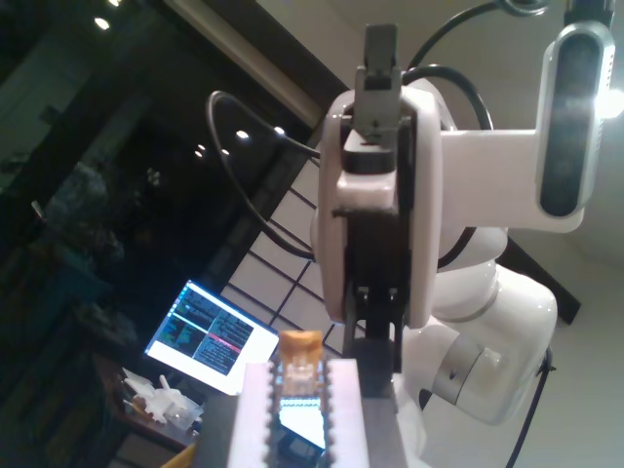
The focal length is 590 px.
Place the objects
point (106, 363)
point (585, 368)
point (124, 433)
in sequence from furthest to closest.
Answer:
1. point (585, 368)
2. point (106, 363)
3. point (124, 433)

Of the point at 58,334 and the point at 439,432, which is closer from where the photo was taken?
the point at 58,334

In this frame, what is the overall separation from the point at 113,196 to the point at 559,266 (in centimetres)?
222.1

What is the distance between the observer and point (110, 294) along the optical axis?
2503 millimetres

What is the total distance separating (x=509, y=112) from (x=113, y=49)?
1741mm

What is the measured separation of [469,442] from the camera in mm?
2624

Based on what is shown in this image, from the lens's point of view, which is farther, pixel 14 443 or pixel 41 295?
pixel 41 295

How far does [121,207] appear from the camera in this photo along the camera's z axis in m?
2.636

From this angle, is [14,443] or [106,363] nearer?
[14,443]

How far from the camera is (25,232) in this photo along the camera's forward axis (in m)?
2.428

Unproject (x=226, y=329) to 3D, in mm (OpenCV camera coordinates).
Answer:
(-317, 331, 2180)

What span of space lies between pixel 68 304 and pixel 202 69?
1238 millimetres

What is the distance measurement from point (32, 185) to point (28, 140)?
0.189 meters

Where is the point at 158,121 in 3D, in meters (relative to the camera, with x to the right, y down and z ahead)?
(-0.712, -0.539, 2.748)

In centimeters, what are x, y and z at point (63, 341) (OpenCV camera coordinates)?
(-91.6, 37.9, 220.3)

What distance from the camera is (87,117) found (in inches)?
102.81

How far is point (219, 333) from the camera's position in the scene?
7.112 feet

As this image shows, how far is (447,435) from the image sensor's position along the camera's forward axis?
8.741 feet

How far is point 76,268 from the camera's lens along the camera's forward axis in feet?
8.105

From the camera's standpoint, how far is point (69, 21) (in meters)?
2.578

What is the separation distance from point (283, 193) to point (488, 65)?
1087mm

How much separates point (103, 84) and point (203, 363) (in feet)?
4.431

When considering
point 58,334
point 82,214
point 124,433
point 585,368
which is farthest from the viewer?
point 585,368
